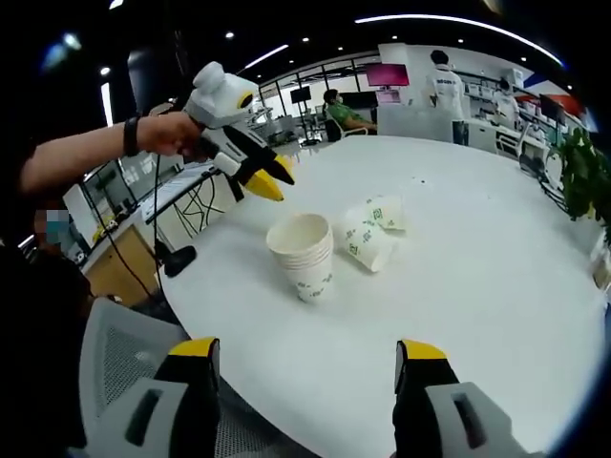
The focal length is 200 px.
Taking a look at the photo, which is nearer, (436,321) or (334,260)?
(436,321)

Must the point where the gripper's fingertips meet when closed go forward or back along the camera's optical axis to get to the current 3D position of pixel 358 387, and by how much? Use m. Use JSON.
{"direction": "forward", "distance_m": 0.042}

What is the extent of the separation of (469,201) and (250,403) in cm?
57.2

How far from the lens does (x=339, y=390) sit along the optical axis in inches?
6.78

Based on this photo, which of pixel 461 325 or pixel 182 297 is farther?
pixel 182 297

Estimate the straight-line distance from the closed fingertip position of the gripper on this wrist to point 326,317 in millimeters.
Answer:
132

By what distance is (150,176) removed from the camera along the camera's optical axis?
13.435 feet

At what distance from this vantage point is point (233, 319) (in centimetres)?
27.9

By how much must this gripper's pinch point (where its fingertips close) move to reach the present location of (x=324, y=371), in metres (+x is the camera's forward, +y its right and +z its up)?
(0.067, 0.009, -0.092)

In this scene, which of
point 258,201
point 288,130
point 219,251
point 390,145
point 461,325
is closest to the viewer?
point 461,325

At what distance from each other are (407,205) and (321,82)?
17.747 feet

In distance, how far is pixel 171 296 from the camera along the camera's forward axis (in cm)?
34.8

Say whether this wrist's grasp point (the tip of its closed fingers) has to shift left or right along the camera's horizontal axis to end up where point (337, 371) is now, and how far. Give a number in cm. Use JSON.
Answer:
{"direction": "right", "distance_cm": 2.4}

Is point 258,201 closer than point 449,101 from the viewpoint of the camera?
Yes

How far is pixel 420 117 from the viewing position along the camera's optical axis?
2.544 ft

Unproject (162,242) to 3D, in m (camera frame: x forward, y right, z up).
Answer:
(1.464, -1.282, 0.001)

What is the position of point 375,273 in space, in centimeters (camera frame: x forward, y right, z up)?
(28.6, 10.4, -4.6)

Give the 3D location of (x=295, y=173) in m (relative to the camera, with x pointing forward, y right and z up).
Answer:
(0.707, -0.039, 0.257)

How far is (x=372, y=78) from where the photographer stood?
6.178ft

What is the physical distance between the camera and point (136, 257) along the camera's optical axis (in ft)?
4.06

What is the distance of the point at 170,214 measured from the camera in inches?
65.47

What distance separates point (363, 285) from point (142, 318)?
0.35 meters

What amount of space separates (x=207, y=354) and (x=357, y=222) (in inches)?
10.03

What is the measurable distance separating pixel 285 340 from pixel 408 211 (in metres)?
0.34

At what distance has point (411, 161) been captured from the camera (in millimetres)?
589

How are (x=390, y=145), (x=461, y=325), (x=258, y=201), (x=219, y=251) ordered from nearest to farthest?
(x=461, y=325) < (x=219, y=251) < (x=258, y=201) < (x=390, y=145)

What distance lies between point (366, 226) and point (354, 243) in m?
0.03
